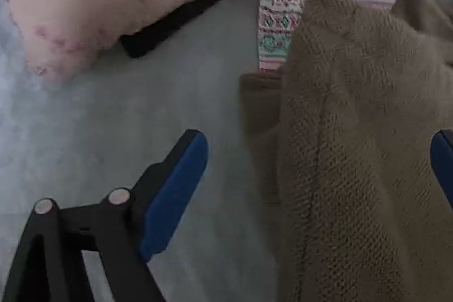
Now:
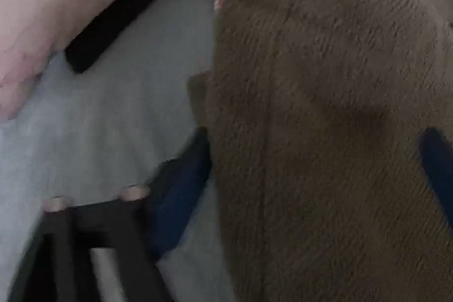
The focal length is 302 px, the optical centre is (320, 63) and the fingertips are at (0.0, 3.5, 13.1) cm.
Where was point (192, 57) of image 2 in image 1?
[239, 59]
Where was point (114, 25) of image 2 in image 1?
[171, 23]
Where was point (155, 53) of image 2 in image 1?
[206, 52]
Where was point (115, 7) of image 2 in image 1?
[182, 8]
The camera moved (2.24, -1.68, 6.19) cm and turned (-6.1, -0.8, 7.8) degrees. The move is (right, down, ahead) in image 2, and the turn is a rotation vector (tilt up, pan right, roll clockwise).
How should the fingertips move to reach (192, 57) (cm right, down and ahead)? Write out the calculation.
In image 1: (239, 59)
Lens distortion: too large to triangulate
Depth: about 22.3 cm
Right of the camera: about -10.1 cm
Down from the camera: about -0.5 cm
Offset = (right, down, depth) - fingertips = (-10.1, -0.5, 22.3) - (0.0, 3.5, 13.1) = (-10.1, -4.0, 9.2) cm
Between the fingers? no
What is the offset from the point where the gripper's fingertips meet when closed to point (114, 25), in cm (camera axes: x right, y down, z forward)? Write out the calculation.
In image 1: (171, 23)
Lens distortion: too large to triangulate
Depth: about 19.8 cm
Right of the camera: about -16.4 cm
Down from the camera: about -3.1 cm
Offset = (right, down, depth) - fingertips = (-16.4, -3.1, 19.8) - (0.0, 3.5, 13.1) = (-16.4, -6.6, 6.7) cm
Between the fingers? no
